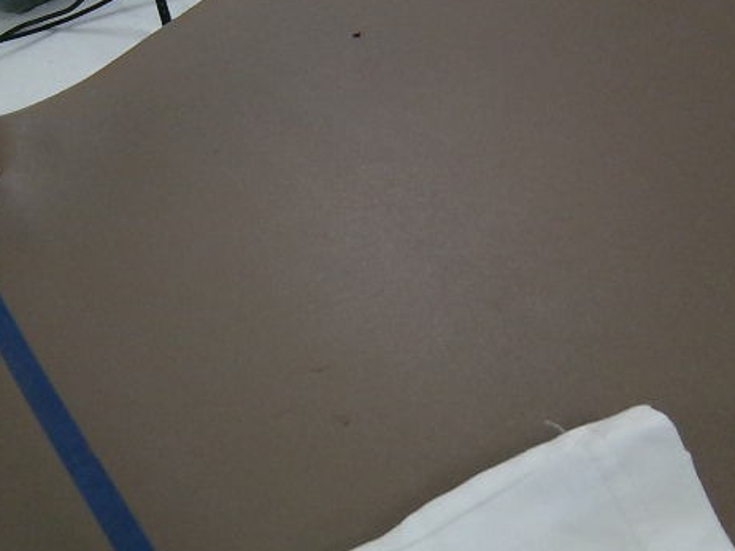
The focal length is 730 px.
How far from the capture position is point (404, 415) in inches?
9.10

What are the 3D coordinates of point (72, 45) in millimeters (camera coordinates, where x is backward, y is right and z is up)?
(-538, -210, 163)

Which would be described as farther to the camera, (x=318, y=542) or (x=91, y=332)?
(x=91, y=332)

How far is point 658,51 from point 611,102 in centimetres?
3.1

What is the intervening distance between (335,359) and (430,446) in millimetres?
45

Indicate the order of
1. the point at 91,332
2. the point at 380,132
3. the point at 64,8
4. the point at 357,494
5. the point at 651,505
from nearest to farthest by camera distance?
the point at 651,505
the point at 357,494
the point at 91,332
the point at 380,132
the point at 64,8

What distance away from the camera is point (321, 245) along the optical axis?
10.72 inches

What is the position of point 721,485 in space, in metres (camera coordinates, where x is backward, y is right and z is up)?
(-0.200, 0.099, -0.059)

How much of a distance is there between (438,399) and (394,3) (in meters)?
0.190

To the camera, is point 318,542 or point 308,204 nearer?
point 318,542

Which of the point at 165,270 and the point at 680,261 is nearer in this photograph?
the point at 680,261

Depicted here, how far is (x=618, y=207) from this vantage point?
0.254 metres

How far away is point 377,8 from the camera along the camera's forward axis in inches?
13.10

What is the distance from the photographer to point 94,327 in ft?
0.897

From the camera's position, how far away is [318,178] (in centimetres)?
28.9

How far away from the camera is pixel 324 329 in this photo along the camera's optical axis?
0.253 m

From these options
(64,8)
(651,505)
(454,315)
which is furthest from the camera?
(64,8)

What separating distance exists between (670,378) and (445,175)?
11.0 cm

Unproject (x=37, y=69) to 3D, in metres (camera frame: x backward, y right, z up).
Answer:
(-0.533, -0.232, 0.145)

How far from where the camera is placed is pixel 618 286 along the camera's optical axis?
239 millimetres

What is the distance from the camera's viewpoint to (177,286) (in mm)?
276

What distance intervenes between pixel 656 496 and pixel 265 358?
5.16 inches

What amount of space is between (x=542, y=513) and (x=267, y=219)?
14.9 centimetres
